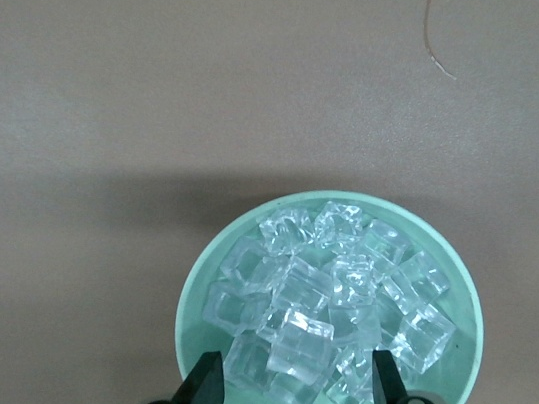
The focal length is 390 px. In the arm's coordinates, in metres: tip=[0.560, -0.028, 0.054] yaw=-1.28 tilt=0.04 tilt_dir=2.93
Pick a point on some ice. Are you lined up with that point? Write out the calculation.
Ice: at (234, 312)
Going straight down, the gripper lands at: (301, 337)
Offset right in the picture ≈ -0.032 m
Offset up in the picture ≈ 0.015 m
Picture right, in the arm's axes = (cos(yaw), sin(yaw)) = (cos(-1.28), sin(-1.28)) = (0.287, -0.958)
Picture up, in the arm's axes = (-sin(yaw), cos(yaw)) = (0.958, 0.287)
Move = offset right * picture right + offset up * picture up = -0.032 * (0.287, -0.958) + 0.015 * (0.958, 0.287) = (0.005, 0.035) m
Target = tip + move = (0.560, -0.028) + (0.005, 0.035) = (0.565, 0.007) m
Distance to move = sqrt(0.005^2 + 0.035^2) = 0.035 m
Lined up (within 0.02 m)? 0.035 >= 0.02, so no
